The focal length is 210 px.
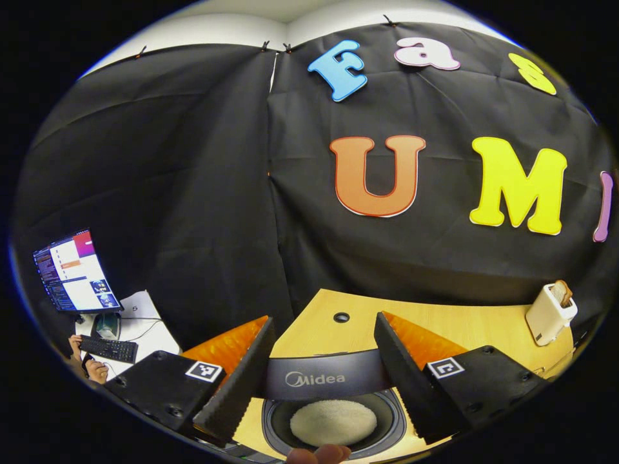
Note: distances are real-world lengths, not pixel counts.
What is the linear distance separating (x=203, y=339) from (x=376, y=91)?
1406 millimetres

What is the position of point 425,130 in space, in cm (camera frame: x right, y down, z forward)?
(32.1, -33.0, 44.2)

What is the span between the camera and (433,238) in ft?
1.714

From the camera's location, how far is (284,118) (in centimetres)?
69.2

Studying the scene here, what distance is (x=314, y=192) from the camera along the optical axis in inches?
28.14

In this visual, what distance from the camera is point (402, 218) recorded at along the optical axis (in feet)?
1.859

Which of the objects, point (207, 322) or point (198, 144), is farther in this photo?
point (207, 322)

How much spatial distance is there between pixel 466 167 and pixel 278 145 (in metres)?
0.665

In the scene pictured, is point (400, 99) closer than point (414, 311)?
Yes

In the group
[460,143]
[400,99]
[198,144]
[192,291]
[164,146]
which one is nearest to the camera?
[460,143]

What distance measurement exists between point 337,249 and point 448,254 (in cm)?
37.9

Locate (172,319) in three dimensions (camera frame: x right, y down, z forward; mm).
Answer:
(-644, 449, 708)

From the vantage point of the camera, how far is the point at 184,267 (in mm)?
709

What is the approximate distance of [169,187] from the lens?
23.49 inches

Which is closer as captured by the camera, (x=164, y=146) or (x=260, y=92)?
(x=164, y=146)

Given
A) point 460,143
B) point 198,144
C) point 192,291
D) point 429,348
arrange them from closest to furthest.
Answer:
point 429,348, point 460,143, point 198,144, point 192,291

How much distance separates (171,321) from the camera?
0.705 metres

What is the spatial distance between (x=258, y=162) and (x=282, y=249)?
43.1cm

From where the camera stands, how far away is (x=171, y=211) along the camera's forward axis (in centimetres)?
63.2

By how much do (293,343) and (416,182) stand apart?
25.03 inches

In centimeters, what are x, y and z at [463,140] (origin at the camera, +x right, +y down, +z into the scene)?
(40.2, -28.0, 37.6)

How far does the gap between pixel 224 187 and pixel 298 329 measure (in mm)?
621

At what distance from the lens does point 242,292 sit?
2.844 ft
